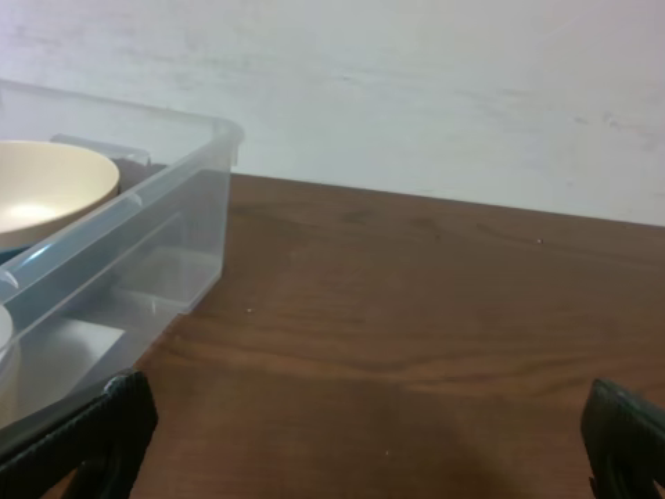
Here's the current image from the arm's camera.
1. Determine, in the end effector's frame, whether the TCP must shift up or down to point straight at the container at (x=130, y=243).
down
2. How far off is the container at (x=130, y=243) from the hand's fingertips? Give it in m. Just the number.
0.213
